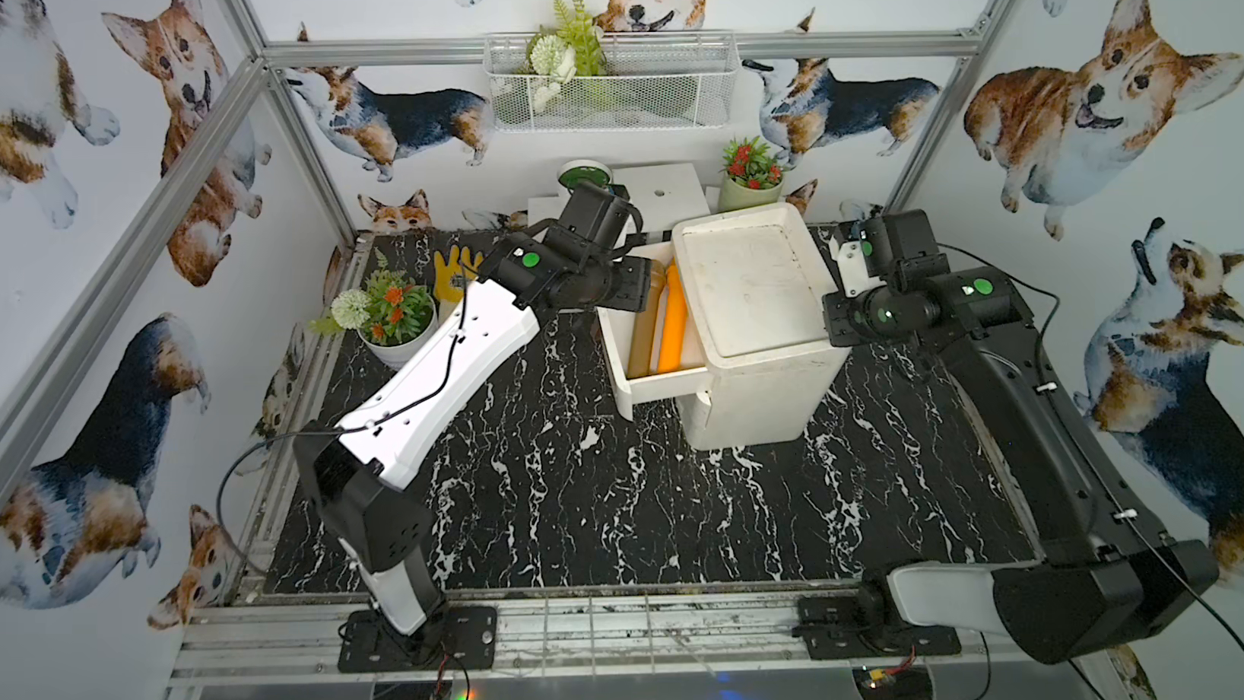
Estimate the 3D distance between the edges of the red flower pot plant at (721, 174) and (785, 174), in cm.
10.7
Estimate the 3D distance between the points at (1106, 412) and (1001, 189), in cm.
37.4
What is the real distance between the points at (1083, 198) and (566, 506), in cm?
85.9
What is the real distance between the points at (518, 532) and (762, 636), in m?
0.362
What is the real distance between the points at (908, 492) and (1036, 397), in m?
0.509
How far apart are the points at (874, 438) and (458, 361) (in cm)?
76.1
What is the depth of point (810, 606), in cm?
77.2
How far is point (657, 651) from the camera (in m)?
0.746
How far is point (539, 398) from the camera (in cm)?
98.7
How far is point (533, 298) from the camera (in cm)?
49.3
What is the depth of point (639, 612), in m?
0.781
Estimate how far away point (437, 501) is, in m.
0.874
